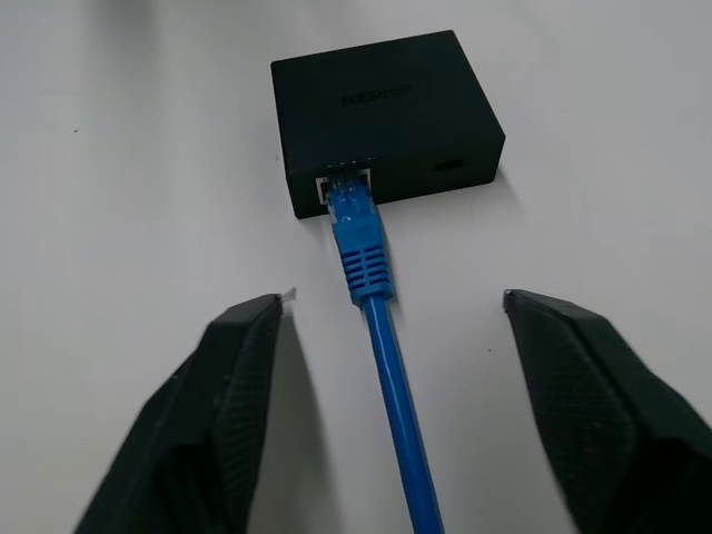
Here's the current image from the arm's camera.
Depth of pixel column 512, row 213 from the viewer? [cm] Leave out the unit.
11.9
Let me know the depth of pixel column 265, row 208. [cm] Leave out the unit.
12.4
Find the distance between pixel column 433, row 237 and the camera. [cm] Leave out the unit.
11.6
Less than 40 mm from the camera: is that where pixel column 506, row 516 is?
No
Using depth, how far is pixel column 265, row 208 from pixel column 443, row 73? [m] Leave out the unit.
0.062
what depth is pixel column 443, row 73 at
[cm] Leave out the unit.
12.1
